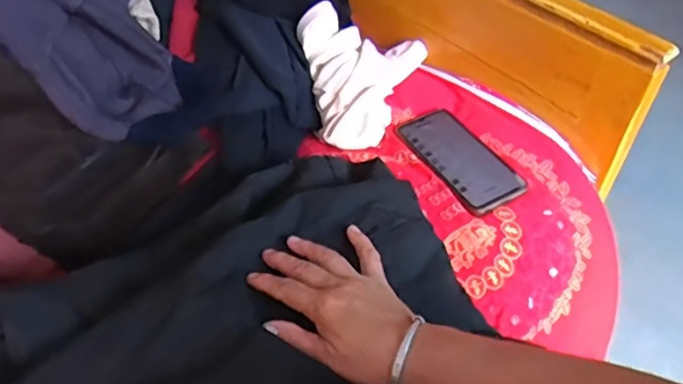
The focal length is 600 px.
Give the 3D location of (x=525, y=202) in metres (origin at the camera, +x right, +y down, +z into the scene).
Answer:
(0.197, 0.011, 0.640)

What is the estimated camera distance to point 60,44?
64.9cm

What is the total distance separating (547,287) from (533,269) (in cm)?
2.4

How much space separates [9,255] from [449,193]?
465 mm

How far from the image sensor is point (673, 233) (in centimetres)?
131.5

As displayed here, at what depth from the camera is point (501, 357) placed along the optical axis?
1.320ft

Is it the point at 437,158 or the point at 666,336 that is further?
the point at 666,336

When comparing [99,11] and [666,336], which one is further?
[666,336]

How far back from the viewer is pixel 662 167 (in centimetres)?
140.8

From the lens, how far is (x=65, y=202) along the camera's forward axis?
25.12 inches

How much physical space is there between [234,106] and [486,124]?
29.9cm

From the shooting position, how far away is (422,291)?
504 millimetres

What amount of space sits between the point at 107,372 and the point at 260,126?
353mm

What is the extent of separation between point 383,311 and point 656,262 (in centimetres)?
105.9

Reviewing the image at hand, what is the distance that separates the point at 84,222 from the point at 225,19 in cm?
31.1

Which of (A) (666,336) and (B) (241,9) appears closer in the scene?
(B) (241,9)

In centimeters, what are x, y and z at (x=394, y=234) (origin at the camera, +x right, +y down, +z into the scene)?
(4.7, 3.8, 52.6)

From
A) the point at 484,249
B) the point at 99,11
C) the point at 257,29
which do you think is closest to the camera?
the point at 484,249

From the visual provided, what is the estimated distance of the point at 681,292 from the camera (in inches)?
49.27

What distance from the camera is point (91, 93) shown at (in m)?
0.67

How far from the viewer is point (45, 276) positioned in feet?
2.03

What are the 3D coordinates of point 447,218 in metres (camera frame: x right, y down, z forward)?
(0.111, 0.028, 0.624)

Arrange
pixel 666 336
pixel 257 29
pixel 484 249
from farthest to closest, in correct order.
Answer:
pixel 666 336, pixel 257 29, pixel 484 249
